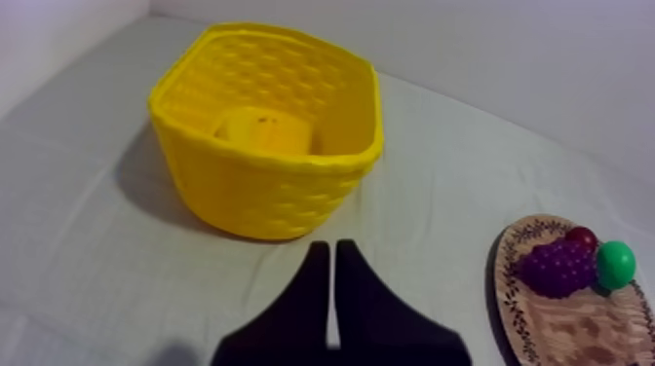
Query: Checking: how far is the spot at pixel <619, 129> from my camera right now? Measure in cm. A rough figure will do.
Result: 67 cm.
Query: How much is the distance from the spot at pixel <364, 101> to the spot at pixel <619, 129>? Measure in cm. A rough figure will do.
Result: 70 cm.
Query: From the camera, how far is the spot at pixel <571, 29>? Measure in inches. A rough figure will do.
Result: 23 in.
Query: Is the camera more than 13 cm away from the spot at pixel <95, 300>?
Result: Yes.
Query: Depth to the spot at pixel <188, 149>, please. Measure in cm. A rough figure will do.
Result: 26 cm.
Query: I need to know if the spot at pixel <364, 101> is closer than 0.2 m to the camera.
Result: No.
